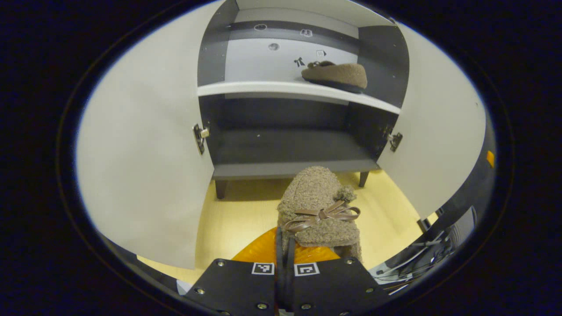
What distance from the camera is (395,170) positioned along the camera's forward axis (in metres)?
0.30

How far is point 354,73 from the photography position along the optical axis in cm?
22.4

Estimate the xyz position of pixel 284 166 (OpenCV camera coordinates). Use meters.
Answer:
(0.006, 0.017, 0.329)

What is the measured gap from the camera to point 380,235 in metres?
0.26

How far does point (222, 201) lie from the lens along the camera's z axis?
0.34 m

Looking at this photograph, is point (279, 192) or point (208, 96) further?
point (279, 192)

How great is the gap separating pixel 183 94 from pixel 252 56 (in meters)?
0.38

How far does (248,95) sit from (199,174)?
345 millimetres

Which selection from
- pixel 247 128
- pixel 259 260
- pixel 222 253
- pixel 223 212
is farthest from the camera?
pixel 247 128

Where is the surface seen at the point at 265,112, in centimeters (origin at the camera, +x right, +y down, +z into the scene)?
(-5.6, -19.2, 46.5)

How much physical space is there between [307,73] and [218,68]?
272 mm

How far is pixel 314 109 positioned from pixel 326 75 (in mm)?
199

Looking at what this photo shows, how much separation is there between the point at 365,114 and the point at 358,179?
0.27m

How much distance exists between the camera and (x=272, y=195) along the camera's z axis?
14.69 inches

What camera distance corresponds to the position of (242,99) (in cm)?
42.4

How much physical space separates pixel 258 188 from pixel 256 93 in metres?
0.35

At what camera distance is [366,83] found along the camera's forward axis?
0.23 m

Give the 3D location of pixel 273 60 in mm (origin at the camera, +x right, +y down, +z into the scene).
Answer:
(-30, -407, 381)

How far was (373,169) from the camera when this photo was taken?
14.20 inches

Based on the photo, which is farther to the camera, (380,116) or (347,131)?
(347,131)

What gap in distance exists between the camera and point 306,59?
386 mm

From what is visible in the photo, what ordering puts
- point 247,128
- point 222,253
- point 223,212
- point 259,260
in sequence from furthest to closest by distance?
point 247,128, point 223,212, point 222,253, point 259,260

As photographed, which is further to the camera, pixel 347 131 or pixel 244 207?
pixel 347 131
